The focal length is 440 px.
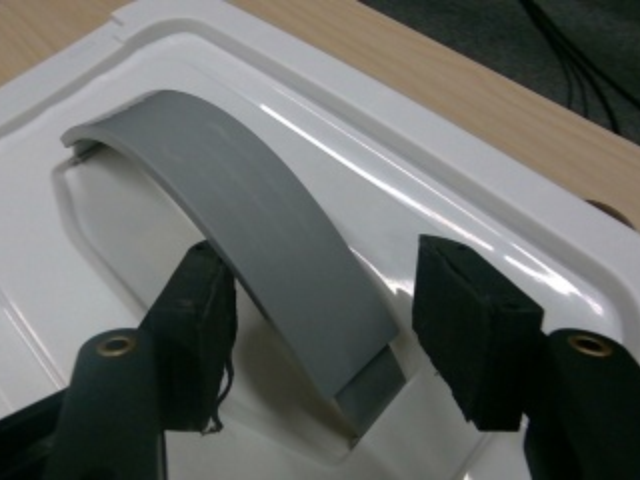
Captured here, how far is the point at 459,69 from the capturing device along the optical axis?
0.356 meters

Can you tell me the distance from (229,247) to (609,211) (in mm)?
286

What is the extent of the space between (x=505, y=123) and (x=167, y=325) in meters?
0.319

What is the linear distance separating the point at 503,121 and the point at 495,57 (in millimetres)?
1143

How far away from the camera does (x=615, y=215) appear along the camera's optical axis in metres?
0.287

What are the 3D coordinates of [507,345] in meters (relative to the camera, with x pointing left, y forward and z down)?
(-0.030, 0.071, 0.017)

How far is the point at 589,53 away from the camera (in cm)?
131.0

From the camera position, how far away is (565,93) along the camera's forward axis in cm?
123.3

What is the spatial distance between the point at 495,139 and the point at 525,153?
2.2 cm

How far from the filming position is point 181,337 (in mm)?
68

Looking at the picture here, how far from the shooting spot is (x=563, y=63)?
1292 mm

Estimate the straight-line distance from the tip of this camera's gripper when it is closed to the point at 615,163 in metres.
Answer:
0.283

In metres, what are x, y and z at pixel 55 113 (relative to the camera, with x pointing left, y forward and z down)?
(0.124, 0.194, -0.059)

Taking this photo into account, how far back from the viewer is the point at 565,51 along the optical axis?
1314 millimetres

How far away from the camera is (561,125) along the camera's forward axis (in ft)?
1.064

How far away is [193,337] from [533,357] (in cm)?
5.5

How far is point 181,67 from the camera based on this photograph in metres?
0.209

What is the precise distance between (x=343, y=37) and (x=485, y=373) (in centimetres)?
36.3

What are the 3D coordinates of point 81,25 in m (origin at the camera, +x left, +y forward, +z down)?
(0.227, 0.394, -0.204)
